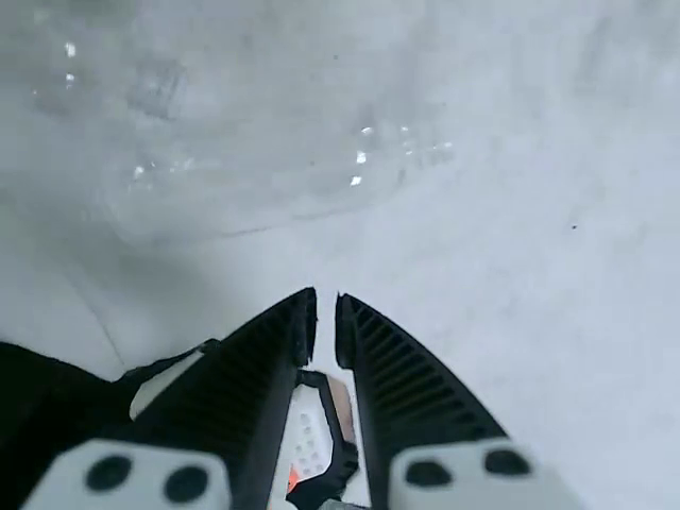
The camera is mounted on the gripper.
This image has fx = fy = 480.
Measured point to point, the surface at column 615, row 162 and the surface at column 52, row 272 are 24.1 cm apart.
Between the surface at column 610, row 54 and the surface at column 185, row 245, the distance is 17.4 cm.
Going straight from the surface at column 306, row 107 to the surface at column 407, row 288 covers 8.8 cm.
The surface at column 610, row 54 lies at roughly 15.5 cm from the camera.
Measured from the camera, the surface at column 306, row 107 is 17.1 cm away.
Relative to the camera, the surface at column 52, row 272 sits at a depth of 22.1 cm.
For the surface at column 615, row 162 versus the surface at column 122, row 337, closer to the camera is the surface at column 615, row 162.
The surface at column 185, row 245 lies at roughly 20.7 cm from the camera.
